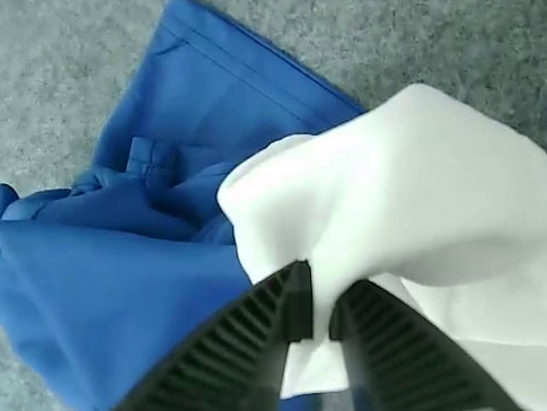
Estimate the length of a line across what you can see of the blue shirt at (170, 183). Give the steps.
Real size ~ 15.1 cm
Endpoints: (17, 352), (287, 56)
Size in the image = sqrt((287 - 17)**2 + (352 - 56)**2) = 401 px
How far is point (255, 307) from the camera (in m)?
0.109
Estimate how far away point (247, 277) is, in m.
0.166
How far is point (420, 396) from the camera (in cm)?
8.6
